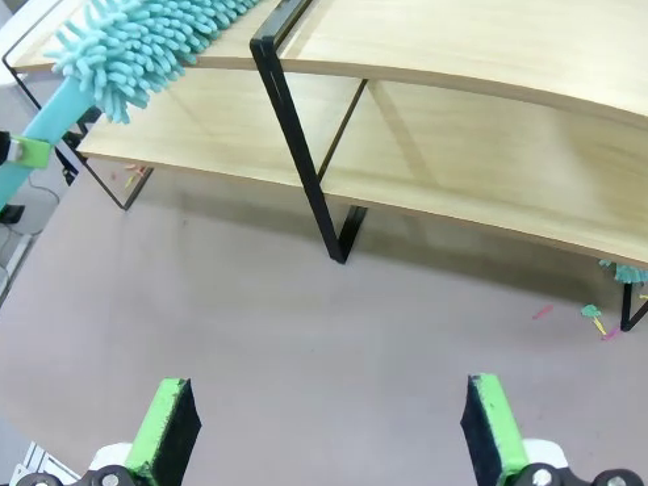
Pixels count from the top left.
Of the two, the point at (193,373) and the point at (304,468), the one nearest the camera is the point at (304,468).
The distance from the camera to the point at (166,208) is 76.8cm.
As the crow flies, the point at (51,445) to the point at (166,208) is 43.2cm.
